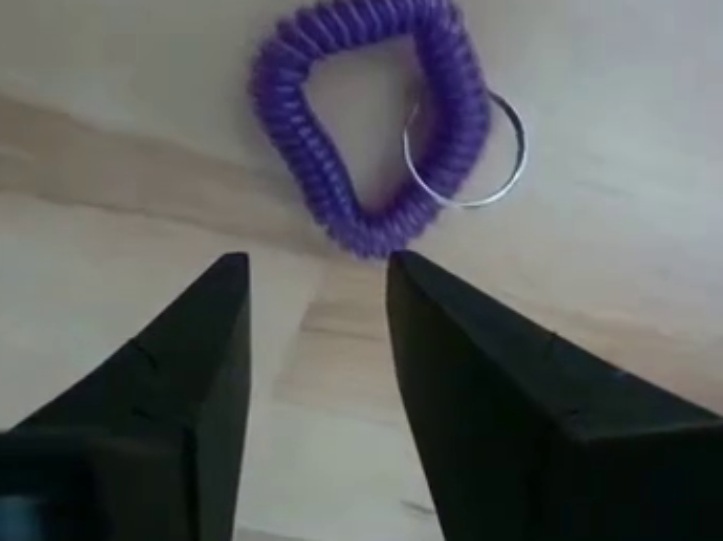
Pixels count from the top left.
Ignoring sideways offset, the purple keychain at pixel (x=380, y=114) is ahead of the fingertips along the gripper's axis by 36 mm.
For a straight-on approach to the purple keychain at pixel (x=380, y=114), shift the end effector 12 mm to the right and 18 mm up.
